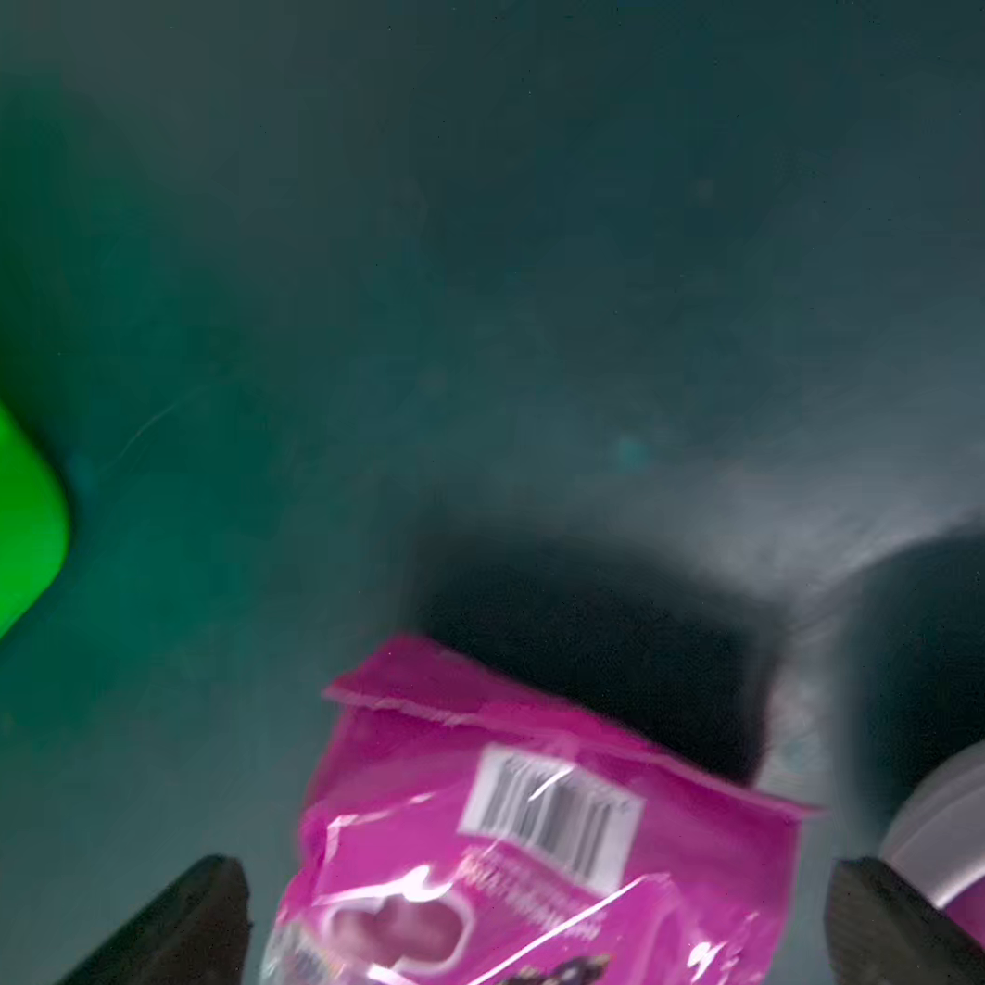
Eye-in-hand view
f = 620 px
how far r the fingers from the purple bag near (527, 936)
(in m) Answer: 0.072 metres.
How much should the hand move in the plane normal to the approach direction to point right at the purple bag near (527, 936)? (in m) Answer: 0.002 metres right, 0.062 metres down.
